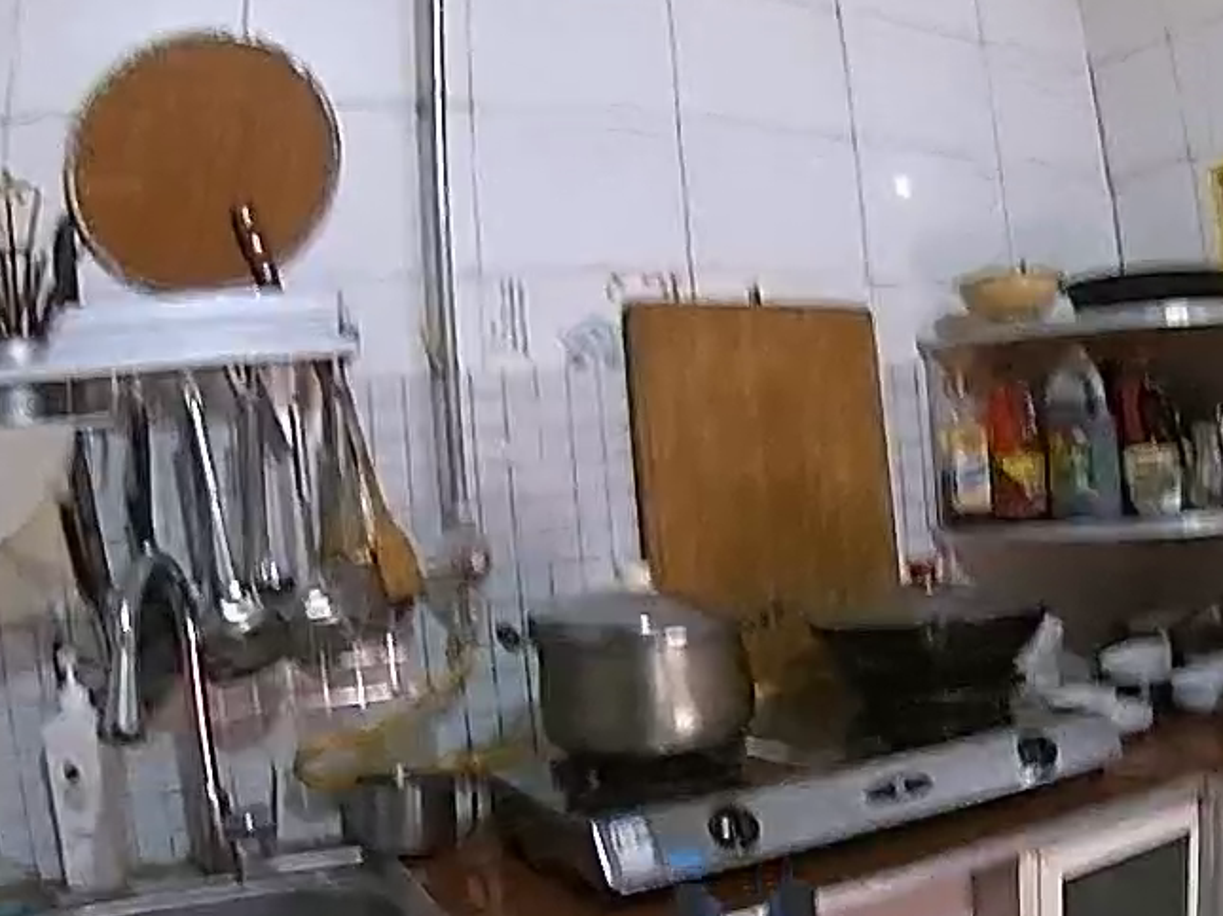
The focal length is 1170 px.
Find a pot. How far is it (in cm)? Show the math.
Location: (641, 679)
Opposite edges: (538, 688), (741, 659)
Span in the image = √((741 − 538)² + (688 − 659)²) = 205 px
Real span ≈ 22.9 cm
Distance = focal length × real span ÷ span in the image = 1170 × 22.9 ÷ 205 = 130.7 cm
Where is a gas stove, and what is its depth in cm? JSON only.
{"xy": [590, 825], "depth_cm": 112.2}
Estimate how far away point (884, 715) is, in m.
1.49
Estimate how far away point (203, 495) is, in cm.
129.2
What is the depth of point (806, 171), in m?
1.81
